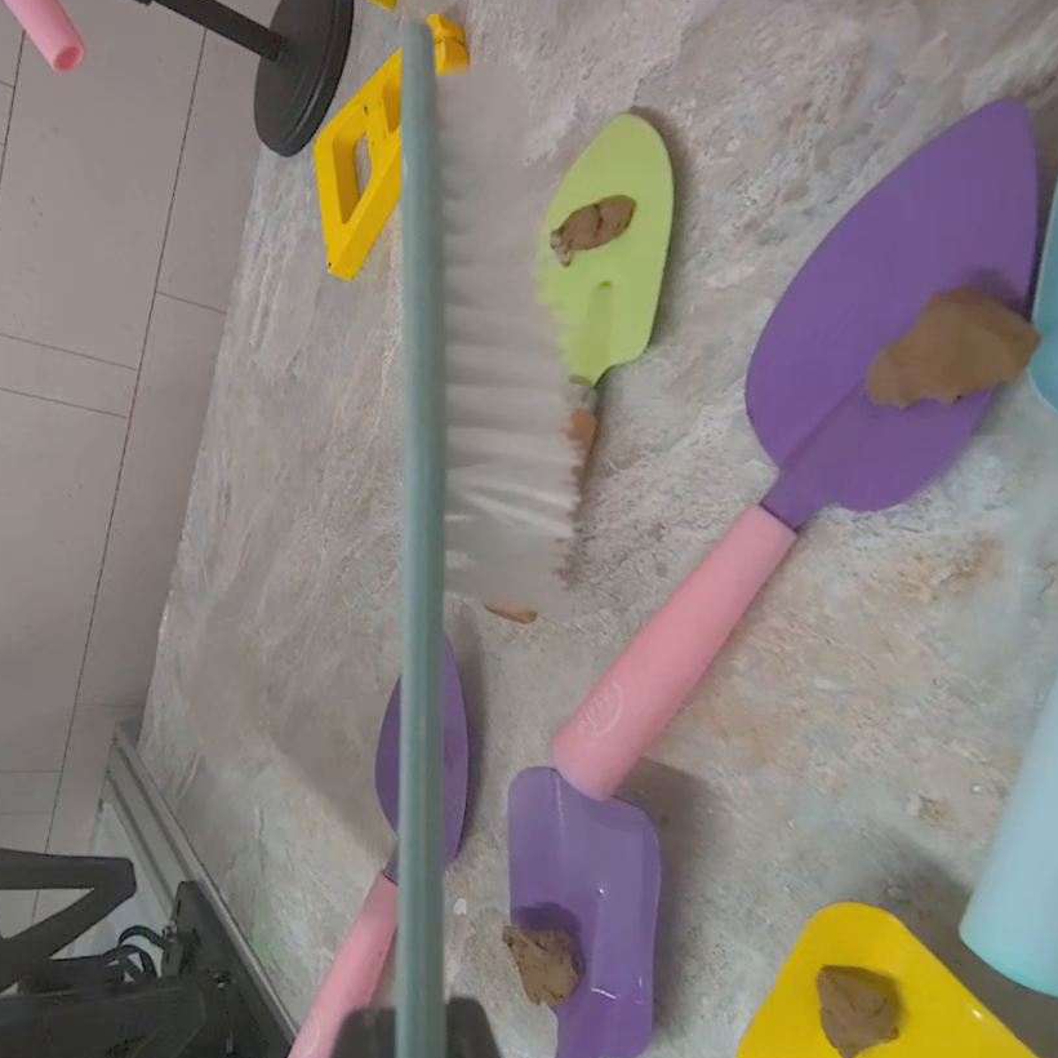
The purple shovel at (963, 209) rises 3.5 cm from the table.
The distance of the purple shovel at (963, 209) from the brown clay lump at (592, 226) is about 14.4 cm.
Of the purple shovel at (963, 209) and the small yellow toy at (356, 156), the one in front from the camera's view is the purple shovel.
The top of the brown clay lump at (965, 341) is 2.3 cm above the table.
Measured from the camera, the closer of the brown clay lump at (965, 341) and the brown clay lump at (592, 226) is the brown clay lump at (965, 341).
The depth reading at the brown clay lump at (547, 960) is 31.7 cm.
